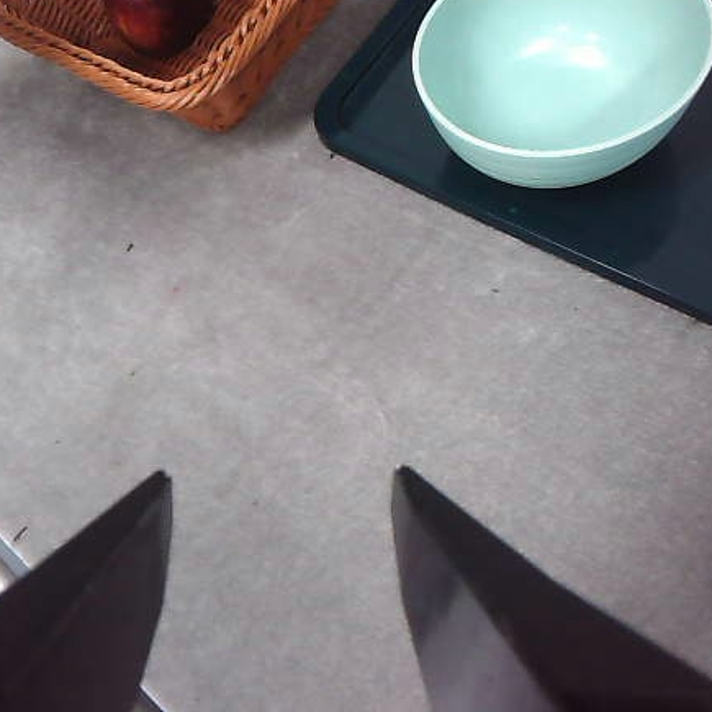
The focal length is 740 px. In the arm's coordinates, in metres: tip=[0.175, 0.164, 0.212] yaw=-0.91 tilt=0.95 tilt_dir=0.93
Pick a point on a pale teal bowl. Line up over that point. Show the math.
Pale teal bowl: pixel (565, 53)
Spot straight below the gripper: (449, 640)
Gap right in the picture ≈ 0.088 m
Gap up in the picture ≈ 0.261 m
Picture right, in the arm's axes = (cos(yaw), sin(yaw)) = (cos(-0.91), sin(-0.91)) = (0.614, -0.790)
Picture up, in the arm's axes = (-sin(yaw), cos(yaw)) = (0.790, 0.614)
Move = gap right × picture right + gap up × picture up = 0.088 × (0.614, -0.790) + 0.261 × (0.790, 0.614) = (0.260, 0.091) m
New position = tip + move = (0.175, 0.164) + (0.260, 0.091) = (0.435, 0.255) m
Distance to move = √(0.260² + 0.091²) = 0.275 m
Already lined up (within 0.02 m)? 0.275 ≥ 0.02, so no
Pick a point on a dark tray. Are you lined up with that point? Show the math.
Dark tray: pixel (684, 228)
Spot straight below the gripper: (449, 640)
Gap right in the picture ≈ 0.118 m
Gap up in the picture ≈ 0.158 m
Picture right, in the arm's axes = (cos(yaw), sin(yaw)) = (cos(-0.91), sin(-0.91)) = (0.614, -0.790)
Picture up, in the arm's axes = (-sin(yaw), cos(yaw)) = (0.790, 0.614)
Move = gap right × picture right + gap up × picture up = 0.118 × (0.614, -0.790) + 0.158 × (0.790, 0.614) = (0.197, 0.004) m
New position = tip + move = (0.175, 0.164) + (0.197, 0.004) = (0.372, 0.168) m
Distance to move = √(0.197² + 0.004²) = 0.197 m
Lined up (within 0.02 m)? 0.197 ≥ 0.02, so no
